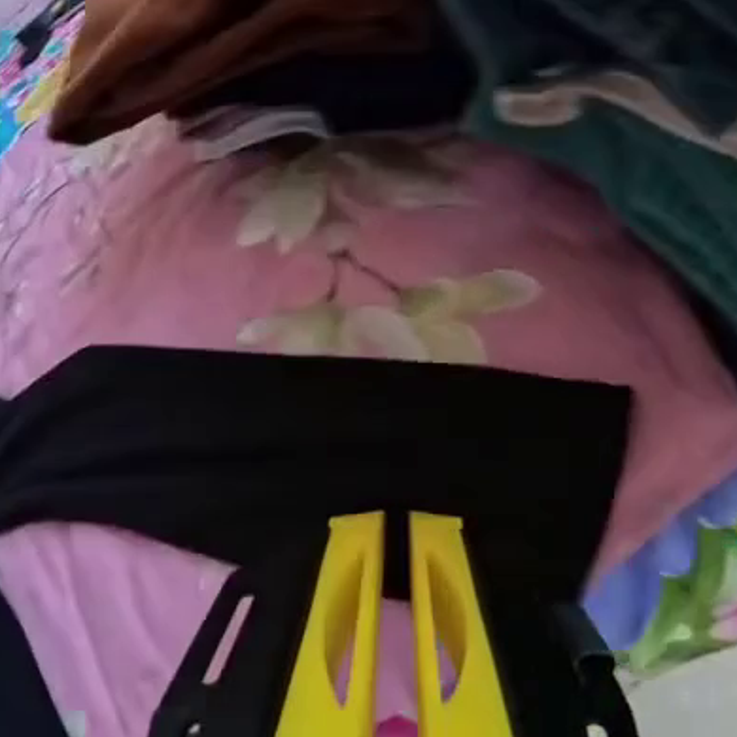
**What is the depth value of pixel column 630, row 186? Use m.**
0.184 metres

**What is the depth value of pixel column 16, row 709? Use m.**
0.287 metres

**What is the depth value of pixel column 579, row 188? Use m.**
0.265 metres

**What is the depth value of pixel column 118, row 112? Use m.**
0.311 metres

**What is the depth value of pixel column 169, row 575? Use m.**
0.271 metres

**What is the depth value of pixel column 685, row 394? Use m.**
0.205 metres

